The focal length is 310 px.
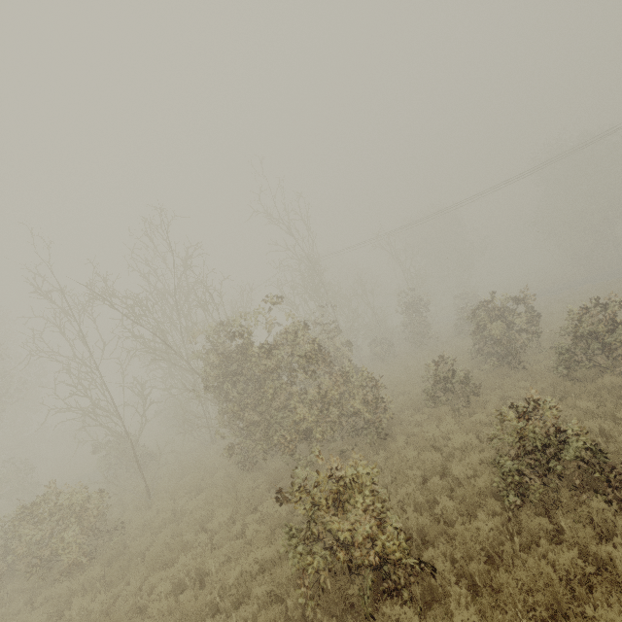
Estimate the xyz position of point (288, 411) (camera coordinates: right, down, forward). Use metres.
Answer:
(-0.79, 3.47, 10.72)

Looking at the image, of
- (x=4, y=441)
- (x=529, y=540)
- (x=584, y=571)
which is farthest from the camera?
(x=4, y=441)

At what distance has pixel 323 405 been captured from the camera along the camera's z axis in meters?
11.3

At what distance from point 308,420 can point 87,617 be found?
23.1ft

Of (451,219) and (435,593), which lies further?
(451,219)

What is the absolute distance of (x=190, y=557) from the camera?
8273mm

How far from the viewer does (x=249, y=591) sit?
684cm

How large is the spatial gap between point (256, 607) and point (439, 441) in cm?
647

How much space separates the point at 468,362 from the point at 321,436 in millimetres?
11257

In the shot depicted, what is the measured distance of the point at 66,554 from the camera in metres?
9.05

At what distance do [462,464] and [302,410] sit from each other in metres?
4.77

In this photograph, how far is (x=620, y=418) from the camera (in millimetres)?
8148

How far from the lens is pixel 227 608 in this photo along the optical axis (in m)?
6.52

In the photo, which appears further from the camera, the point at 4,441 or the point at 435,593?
the point at 4,441

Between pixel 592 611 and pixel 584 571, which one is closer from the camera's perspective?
pixel 592 611

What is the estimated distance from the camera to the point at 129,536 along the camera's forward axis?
35.3 ft

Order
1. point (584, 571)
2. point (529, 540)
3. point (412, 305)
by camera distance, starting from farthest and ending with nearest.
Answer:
point (412, 305) → point (529, 540) → point (584, 571)

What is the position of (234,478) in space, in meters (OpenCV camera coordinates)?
(-3.12, 6.86, 12.73)

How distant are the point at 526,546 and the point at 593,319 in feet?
26.1

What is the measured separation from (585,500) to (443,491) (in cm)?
270

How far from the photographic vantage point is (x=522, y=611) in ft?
15.0
